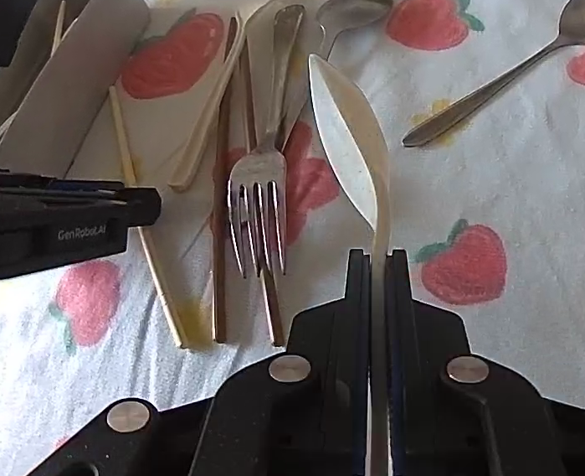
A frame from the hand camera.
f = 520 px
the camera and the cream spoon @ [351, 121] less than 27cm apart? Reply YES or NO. YES
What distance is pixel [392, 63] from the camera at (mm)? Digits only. 252
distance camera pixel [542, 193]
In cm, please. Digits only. 19.4
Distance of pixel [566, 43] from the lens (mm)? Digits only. 218
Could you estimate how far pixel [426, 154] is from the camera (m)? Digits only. 0.222
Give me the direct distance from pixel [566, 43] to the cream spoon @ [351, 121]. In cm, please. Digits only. 15.1
